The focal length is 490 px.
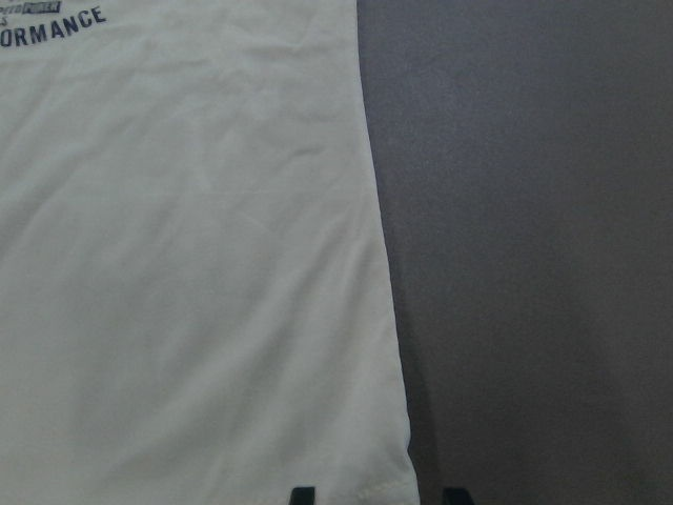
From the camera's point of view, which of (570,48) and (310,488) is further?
(570,48)

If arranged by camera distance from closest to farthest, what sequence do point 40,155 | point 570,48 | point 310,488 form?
point 310,488, point 40,155, point 570,48

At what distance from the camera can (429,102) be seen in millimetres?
229

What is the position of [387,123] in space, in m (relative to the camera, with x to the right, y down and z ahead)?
(0.023, -0.059, 0.224)

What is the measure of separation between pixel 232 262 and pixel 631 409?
160 mm

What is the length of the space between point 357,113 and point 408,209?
0.179 ft

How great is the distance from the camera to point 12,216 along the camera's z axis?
0.657ft

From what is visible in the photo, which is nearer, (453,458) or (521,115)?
(453,458)

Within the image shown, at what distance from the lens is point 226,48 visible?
24.0 cm

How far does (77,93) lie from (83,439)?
15.2cm

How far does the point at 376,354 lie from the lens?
0.182 m

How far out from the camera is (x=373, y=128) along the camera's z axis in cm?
22.3

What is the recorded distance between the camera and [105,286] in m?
0.190

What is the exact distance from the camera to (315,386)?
17.7 cm

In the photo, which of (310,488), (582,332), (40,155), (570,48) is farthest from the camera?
(570,48)

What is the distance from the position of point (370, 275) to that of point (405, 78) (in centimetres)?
10.3

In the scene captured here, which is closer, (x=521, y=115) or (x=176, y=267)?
(x=176, y=267)

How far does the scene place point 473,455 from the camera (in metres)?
0.171

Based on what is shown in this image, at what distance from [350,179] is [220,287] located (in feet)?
0.236

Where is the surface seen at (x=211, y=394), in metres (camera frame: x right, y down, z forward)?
(-0.045, 0.051, 0.175)

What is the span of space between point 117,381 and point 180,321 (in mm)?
30

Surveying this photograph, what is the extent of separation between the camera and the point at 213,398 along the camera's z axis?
174 mm

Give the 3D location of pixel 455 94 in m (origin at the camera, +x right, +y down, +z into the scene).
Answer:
(0.056, -0.075, 0.231)
